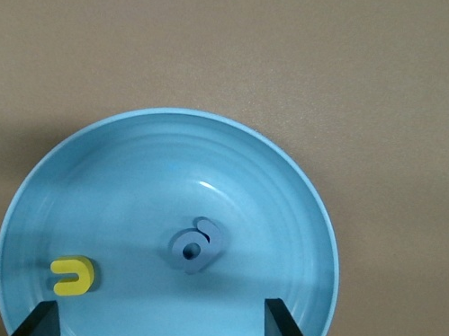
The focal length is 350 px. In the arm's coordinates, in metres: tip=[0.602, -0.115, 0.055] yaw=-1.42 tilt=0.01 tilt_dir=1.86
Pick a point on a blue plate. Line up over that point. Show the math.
Blue plate: pixel (128, 185)
Where the gripper would land: (167, 262)
Error right in the image ≈ -0.023 m
Error up in the image ≈ 0.049 m
Image right, in the arm's axes = (cos(yaw), sin(yaw)) = (cos(-1.42), sin(-1.42)) = (0.150, -0.989)
Image up, in the arm's axes = (-sin(yaw), cos(yaw)) = (0.989, 0.150)
Move = error right × image right + error up × image up = -0.023 × (0.150, -0.989) + 0.049 × (0.989, 0.150) = (0.045, 0.030) m
Goal = tip + move = (0.602, -0.115) + (0.045, 0.030) = (0.647, -0.085) m
Distance to move = √(0.045² + 0.030²) = 0.054 m
Lined up before moving (within 0.02 m)? 0.054 ≥ 0.02, so no
